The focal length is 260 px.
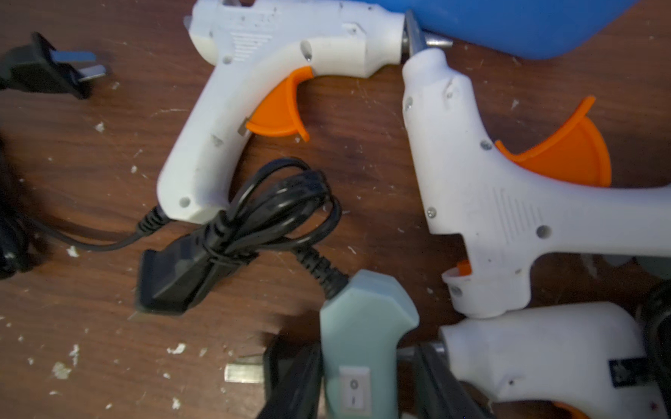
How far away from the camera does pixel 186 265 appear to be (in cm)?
10.0

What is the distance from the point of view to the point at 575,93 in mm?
119

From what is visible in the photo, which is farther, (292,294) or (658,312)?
(292,294)

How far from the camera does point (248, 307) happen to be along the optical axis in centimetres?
13.1

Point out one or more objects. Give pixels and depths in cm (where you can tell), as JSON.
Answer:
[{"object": "pale teal glue gun", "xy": [365, 311], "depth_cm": 8.1}, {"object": "tied black cord", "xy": [256, 224]}, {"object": "orange trigger", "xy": [281, 110], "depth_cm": 12.9}]

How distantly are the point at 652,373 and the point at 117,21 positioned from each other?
0.319m

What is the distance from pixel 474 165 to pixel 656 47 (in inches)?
4.77

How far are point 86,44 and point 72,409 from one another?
20.0 cm

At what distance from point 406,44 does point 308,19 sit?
4.7 cm

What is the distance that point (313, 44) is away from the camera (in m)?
0.123

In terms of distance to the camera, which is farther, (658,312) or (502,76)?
(502,76)

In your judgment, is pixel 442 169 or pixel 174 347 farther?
pixel 174 347

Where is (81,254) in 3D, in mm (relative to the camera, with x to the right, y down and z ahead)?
(-139, 23, 152)

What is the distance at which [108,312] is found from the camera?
0.143m

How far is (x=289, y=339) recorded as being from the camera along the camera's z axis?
0.125 meters

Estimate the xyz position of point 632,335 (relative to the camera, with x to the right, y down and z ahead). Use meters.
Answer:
(0.109, 0.043, 0.083)

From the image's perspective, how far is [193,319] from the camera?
0.135 metres

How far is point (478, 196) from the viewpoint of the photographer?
3.76 inches
